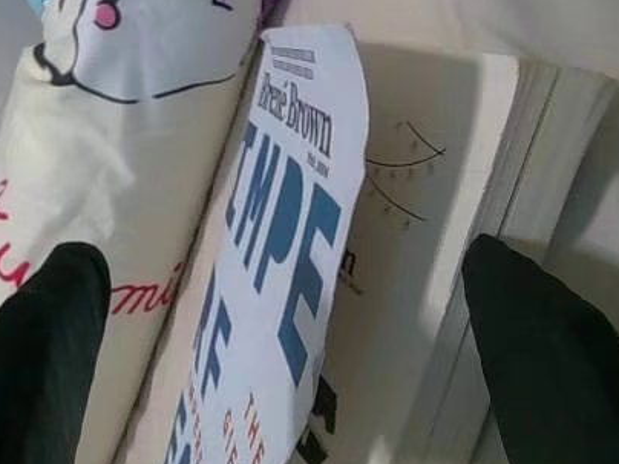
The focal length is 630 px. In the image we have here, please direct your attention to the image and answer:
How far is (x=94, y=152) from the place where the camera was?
0.274 meters

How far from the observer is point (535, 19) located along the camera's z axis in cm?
14.8

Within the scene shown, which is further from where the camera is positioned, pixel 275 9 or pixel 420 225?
pixel 275 9

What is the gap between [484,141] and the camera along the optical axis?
4.67 inches

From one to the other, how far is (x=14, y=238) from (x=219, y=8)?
0.526 feet

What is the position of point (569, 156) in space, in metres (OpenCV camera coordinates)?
(0.048, -0.014, 0.122)

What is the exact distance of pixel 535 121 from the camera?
0.118 m

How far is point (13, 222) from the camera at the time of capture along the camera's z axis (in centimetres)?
30.6

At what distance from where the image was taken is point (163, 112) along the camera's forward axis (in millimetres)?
265

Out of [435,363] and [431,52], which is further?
[431,52]

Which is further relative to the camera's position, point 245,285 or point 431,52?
point 245,285

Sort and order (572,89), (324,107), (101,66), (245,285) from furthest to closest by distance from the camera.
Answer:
(101,66) > (245,285) > (324,107) > (572,89)

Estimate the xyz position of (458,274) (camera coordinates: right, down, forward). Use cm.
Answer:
(2.6, 0.7, 11.6)

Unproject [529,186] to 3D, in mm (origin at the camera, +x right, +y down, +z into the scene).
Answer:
(40, -9, 120)

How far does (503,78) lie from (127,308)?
0.270 meters

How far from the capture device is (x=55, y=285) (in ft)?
0.289

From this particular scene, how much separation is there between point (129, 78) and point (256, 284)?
124mm

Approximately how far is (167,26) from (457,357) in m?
0.182

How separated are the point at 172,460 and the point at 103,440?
0.191m

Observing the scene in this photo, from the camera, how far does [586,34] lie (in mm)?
145

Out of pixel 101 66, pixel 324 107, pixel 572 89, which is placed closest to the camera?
pixel 572 89

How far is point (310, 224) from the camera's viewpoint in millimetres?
139
